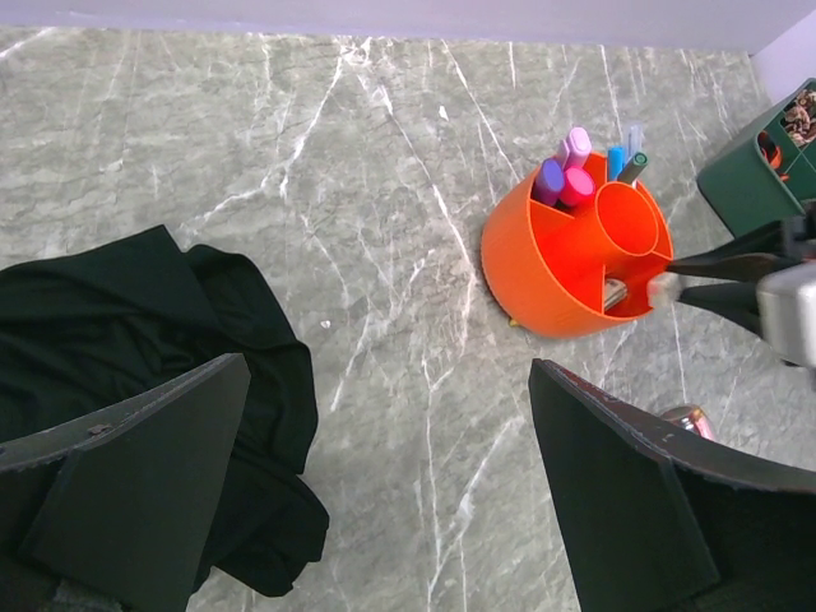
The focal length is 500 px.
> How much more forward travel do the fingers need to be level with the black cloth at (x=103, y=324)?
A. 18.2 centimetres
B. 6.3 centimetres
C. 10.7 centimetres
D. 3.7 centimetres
C
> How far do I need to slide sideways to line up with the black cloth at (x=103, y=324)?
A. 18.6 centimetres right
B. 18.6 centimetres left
B
